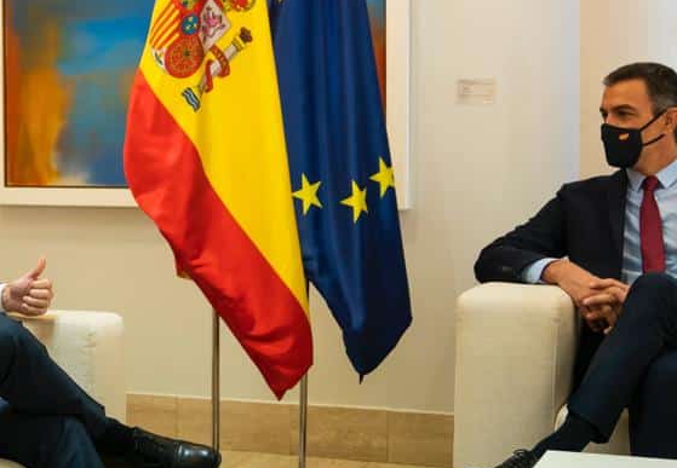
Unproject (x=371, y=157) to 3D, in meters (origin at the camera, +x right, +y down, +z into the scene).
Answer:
(0.09, -0.21, 3.99)

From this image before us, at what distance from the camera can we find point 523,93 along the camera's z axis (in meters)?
4.49

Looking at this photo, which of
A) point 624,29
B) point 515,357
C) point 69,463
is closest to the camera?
point 69,463

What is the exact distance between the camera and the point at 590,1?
14.6 ft

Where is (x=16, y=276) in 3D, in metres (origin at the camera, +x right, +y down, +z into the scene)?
(-1.19, 0.15, 5.10)

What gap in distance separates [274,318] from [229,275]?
170 millimetres

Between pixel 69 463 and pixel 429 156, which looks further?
pixel 429 156

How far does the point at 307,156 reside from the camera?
152 inches

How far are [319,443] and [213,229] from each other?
4.36 feet

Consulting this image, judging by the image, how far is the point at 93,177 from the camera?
16.0ft

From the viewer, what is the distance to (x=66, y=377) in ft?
9.24

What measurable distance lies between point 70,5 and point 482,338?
7.36 ft

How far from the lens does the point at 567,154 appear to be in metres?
4.48

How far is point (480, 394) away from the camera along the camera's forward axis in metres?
3.36

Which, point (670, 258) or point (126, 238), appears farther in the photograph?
point (126, 238)

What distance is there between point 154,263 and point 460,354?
1.78m

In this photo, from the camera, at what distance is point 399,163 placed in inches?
179

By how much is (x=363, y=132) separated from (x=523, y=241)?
21.3 inches

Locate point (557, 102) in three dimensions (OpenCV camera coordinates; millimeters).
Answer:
(681, -410, 4473)

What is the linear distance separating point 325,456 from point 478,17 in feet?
5.01

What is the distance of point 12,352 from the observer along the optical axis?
2.73 m

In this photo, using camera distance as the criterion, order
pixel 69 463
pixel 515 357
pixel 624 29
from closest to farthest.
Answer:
pixel 69 463, pixel 515 357, pixel 624 29
